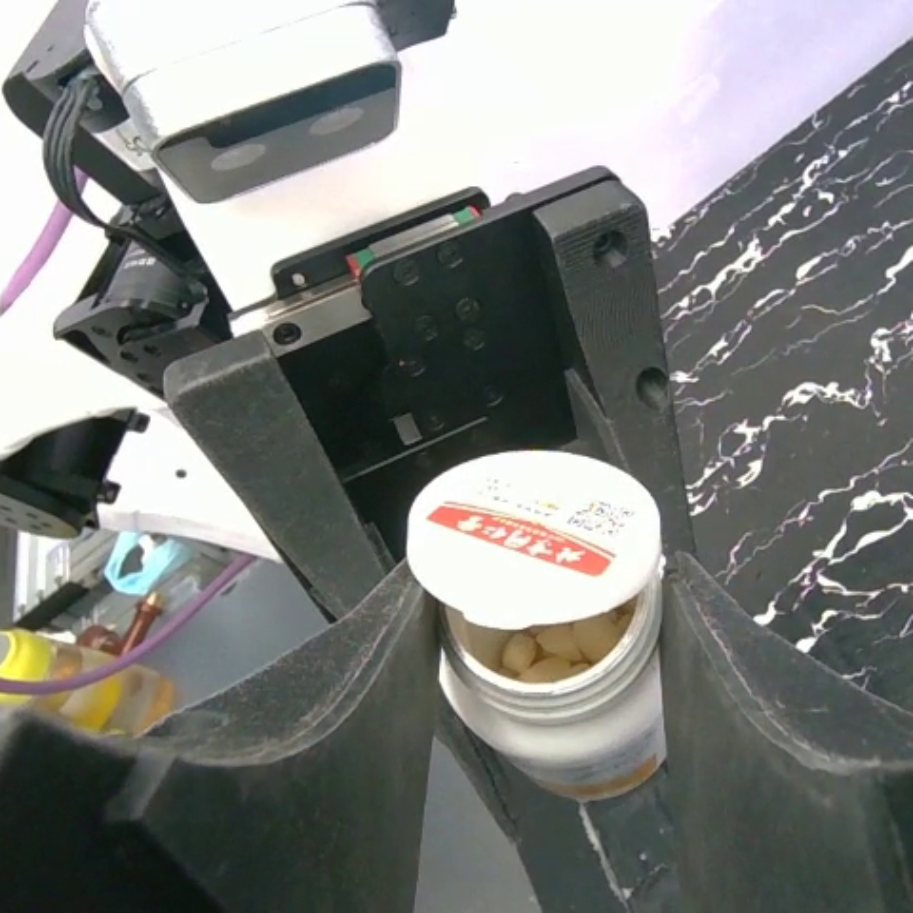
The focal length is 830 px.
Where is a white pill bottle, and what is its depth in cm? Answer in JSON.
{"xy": [535, 524], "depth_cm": 12.6}
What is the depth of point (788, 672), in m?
0.090
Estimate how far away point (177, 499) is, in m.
0.483
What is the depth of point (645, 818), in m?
0.544
